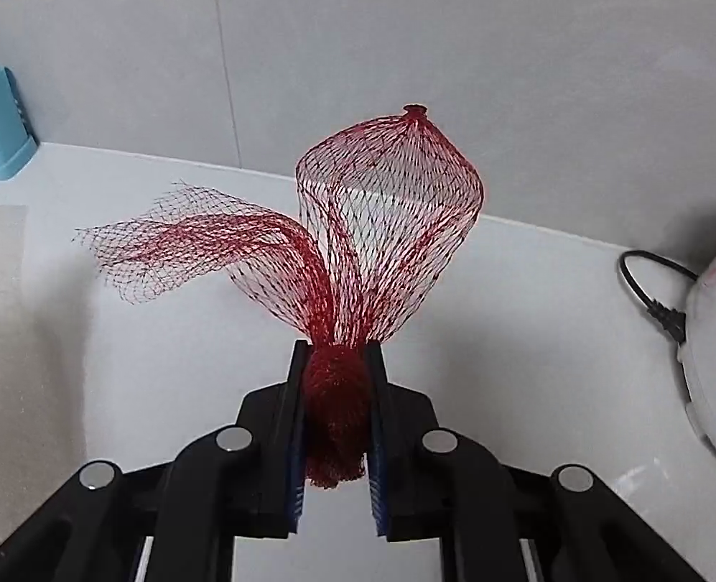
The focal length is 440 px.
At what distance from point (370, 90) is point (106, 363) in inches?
12.03

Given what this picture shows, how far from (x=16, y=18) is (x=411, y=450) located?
559mm

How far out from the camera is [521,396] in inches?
12.20

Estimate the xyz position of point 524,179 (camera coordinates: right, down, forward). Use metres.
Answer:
(0.149, -0.096, 0.366)

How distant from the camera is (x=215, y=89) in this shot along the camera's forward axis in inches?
14.25

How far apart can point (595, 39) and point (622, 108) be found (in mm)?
64

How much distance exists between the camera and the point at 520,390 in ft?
1.026

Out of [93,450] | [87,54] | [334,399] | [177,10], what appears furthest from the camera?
[87,54]

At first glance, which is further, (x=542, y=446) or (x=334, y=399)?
(x=542, y=446)

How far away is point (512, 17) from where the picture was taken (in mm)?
255

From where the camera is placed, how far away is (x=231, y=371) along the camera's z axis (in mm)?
310

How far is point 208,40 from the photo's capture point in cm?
32.0

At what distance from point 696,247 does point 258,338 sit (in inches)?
17.28

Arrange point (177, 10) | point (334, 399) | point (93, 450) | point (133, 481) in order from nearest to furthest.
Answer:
point (133, 481), point (334, 399), point (93, 450), point (177, 10)

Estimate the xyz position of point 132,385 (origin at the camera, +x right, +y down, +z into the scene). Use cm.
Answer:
(-16.7, 7.4, 29.7)

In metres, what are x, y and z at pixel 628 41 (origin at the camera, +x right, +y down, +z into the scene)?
(0.200, -0.173, 0.238)

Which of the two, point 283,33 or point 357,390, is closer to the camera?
point 357,390

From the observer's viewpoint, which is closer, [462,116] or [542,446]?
[542,446]

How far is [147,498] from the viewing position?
0.221ft

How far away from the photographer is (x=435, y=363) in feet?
1.063

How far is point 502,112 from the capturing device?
0.320 metres

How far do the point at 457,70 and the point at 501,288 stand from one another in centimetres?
18.3

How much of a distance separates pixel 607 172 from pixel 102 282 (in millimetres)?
457
